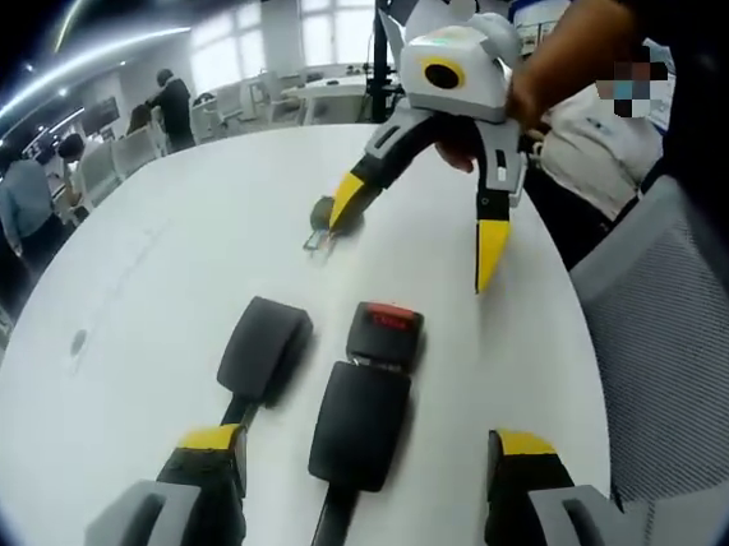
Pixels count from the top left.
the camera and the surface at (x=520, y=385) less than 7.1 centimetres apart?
No.

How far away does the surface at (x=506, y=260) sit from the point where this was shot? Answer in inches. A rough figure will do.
11 inches.

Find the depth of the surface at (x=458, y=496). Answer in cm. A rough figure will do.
12 centimetres.

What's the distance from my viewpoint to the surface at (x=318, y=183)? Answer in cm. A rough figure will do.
39 centimetres.

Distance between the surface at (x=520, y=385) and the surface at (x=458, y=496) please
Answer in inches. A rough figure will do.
4 inches.

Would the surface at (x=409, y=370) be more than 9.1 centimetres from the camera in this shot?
Yes.

